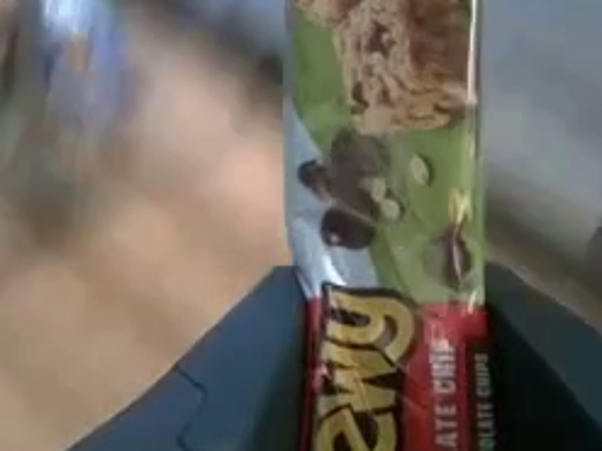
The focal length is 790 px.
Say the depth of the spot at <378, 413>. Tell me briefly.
The spot at <378, 413> lies at roughly 0.085m from the camera.

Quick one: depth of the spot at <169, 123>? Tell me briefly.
The estimated depth of the spot at <169, 123> from the camera is 0.394m.

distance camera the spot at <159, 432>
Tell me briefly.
The estimated depth of the spot at <159, 432> from the camera is 0.065m.

